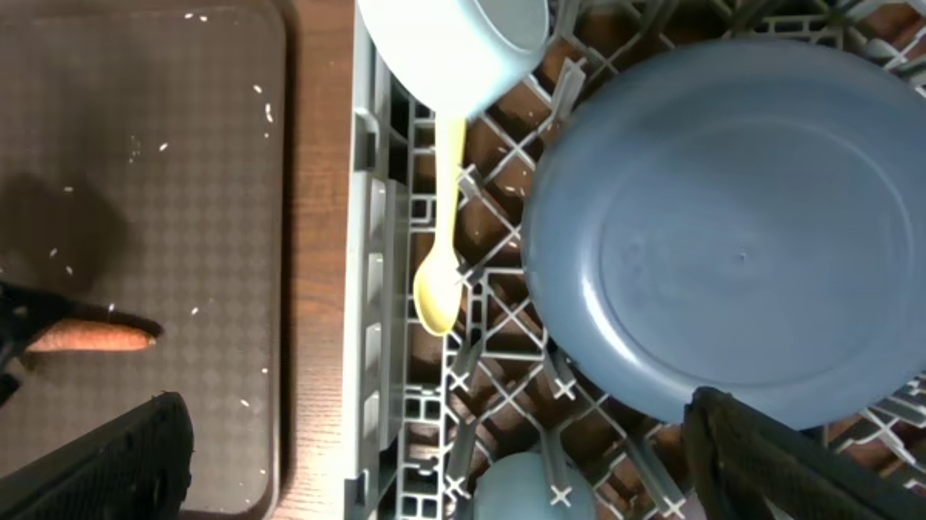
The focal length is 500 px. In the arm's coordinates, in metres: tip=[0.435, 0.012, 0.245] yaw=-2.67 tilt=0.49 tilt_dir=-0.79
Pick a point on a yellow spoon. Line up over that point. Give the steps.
Yellow spoon: pixel (437, 286)
Going straight down, the gripper lands at: (486, 316)
Error right in the image ≈ -0.030 m
Error up in the image ≈ 0.020 m
Image right, in the arm's axes = (cos(yaw), sin(yaw)) = (cos(-2.67), sin(-2.67)) = (-0.891, -0.454)
Image up, in the arm's axes = (-sin(yaw), cos(yaw)) = (0.454, -0.891)
Move = error right × image right + error up × image up = -0.030 × (-0.891, -0.454) + 0.020 × (0.454, -0.891) = (0.036, -0.004) m
Target = tip + move = (0.435, 0.012) + (0.036, -0.004) = (0.471, 0.008) m
Length of the move = √(0.036² + (-0.004)²) = 0.036 m
Lined up to begin with (within 0.02 m)? 0.036 ≥ 0.02, so no
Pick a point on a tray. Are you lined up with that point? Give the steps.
Tray: pixel (111, 116)
Going straight down, the gripper lands at: (486, 316)
Error right in the image ≈ -0.292 m
Error up in the image ≈ 0.149 m
Image right, in the arm's axes = (cos(yaw), sin(yaw)) = (cos(-2.67), sin(-2.67)) = (-0.891, -0.454)
Image up, in the arm's axes = (-sin(yaw), cos(yaw)) = (0.454, -0.891)
Move = error right × image right + error up × image up = -0.292 × (-0.891, -0.454) + 0.149 × (0.454, -0.891) = (0.328, 0.000) m
Target = tip + move = (0.435, 0.012) + (0.328, 0.000) = (0.763, 0.012) m
Length of the move = √(0.328² + 0.000²) = 0.328 m
Lined up (within 0.02 m)? 0.328 ≥ 0.02, so no
